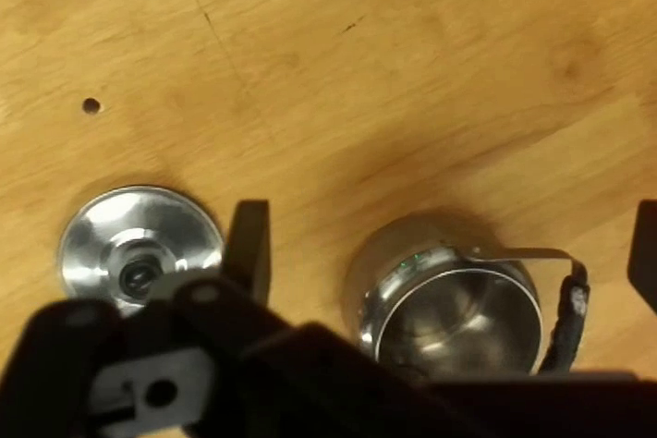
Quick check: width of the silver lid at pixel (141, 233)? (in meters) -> About 0.058 m
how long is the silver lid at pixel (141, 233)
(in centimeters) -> About 9.2 cm
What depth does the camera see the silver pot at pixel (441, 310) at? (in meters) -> About 0.445 m
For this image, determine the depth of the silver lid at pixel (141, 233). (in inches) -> About 15.3 in
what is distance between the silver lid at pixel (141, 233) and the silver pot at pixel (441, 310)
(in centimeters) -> About 19.8 cm
